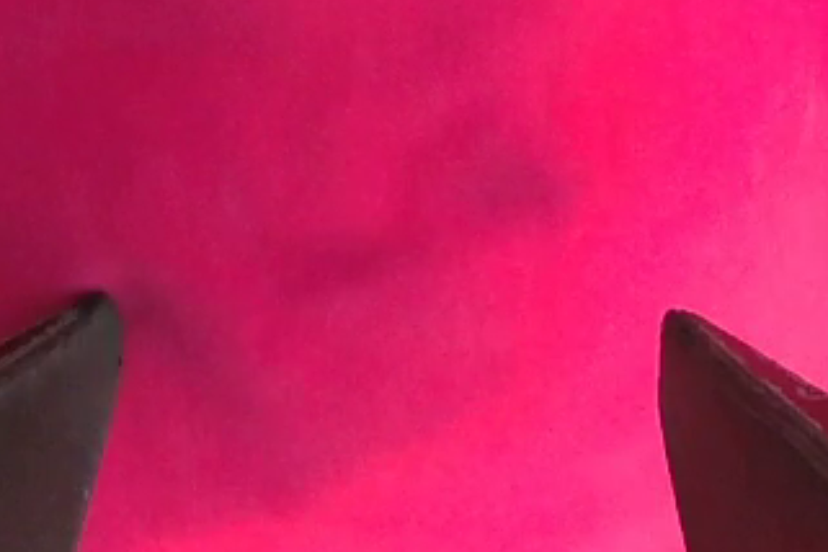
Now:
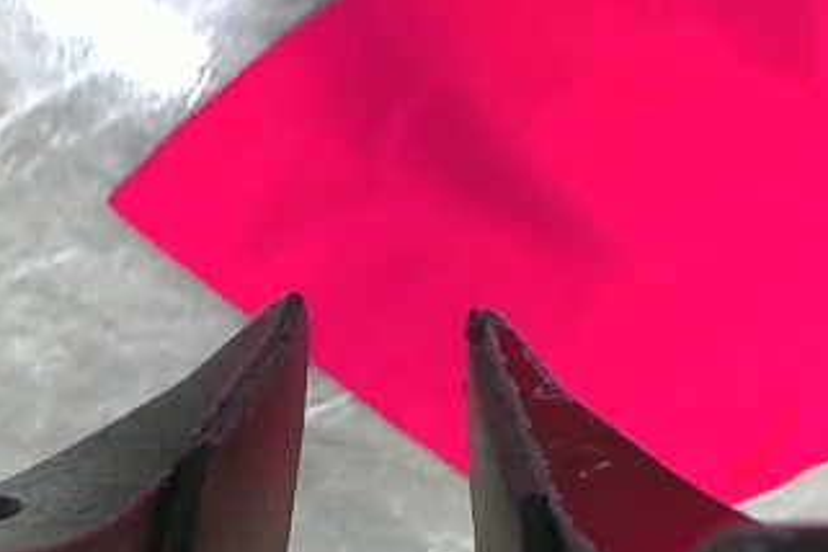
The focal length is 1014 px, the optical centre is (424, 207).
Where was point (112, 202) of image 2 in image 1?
out of view
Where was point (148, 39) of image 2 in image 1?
out of view
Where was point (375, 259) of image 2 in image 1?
out of view
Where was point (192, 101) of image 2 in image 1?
out of view
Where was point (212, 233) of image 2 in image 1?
out of view
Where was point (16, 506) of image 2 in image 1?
on the gripper
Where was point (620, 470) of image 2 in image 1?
on the gripper
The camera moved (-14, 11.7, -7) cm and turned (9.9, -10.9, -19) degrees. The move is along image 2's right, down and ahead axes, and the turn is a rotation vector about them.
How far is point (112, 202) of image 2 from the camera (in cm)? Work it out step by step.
Match in image 1: out of view, so can't triangulate
Depth ≈ 24.0 cm
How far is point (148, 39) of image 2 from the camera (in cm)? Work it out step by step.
Match in image 1: out of view, so can't triangulate
Depth ≈ 22.6 cm
